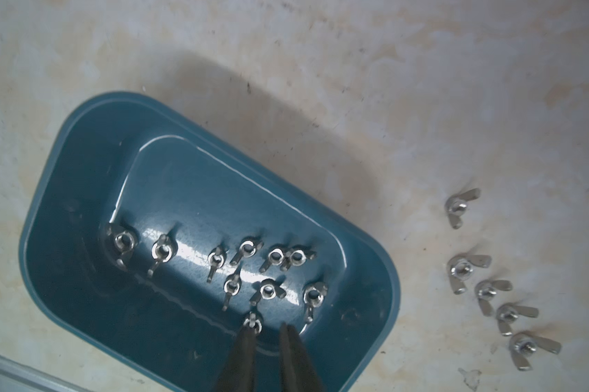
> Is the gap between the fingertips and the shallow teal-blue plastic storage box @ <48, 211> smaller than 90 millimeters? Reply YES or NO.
NO.
